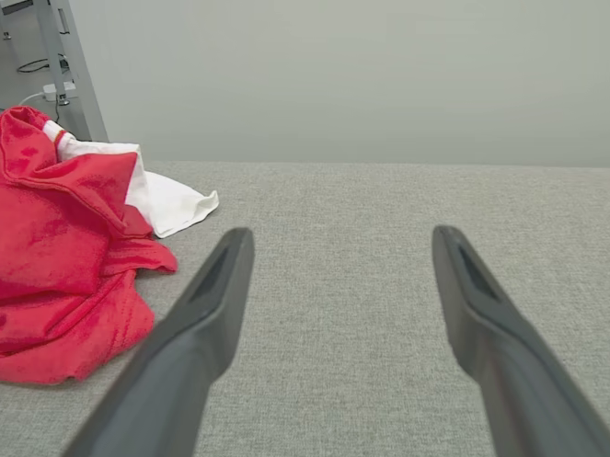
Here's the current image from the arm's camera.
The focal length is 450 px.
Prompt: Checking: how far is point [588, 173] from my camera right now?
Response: 0.443 metres.

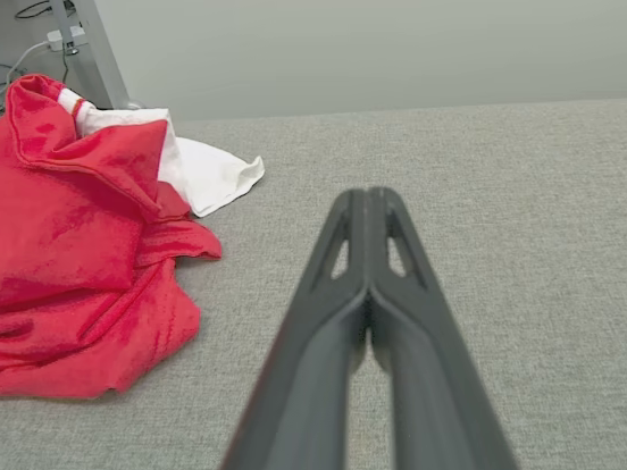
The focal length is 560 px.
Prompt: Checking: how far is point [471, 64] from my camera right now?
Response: 0.641 metres.

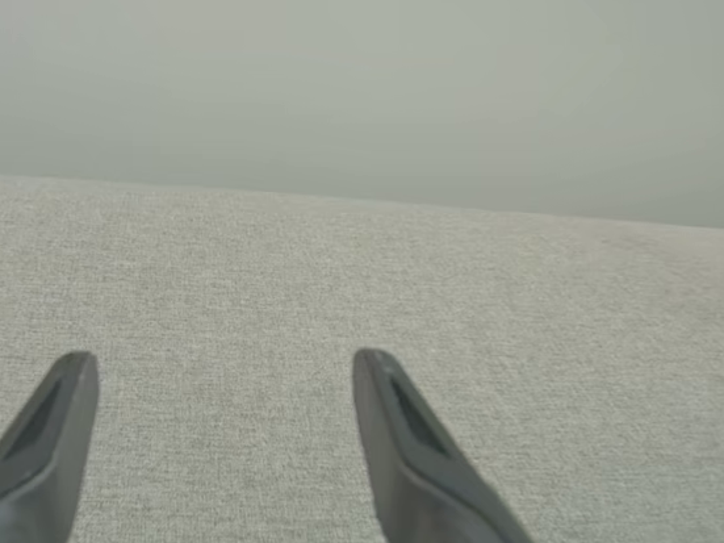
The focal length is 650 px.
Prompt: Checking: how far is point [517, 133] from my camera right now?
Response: 0.700 metres.

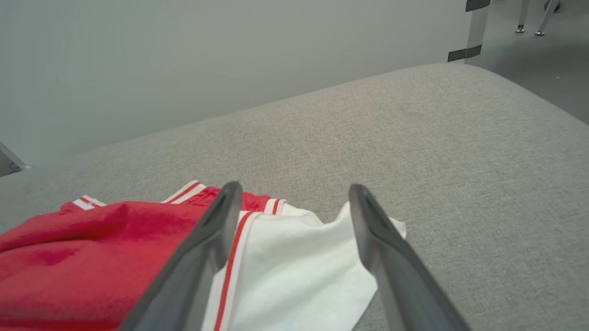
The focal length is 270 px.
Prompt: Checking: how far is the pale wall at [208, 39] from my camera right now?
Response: 0.526 metres.

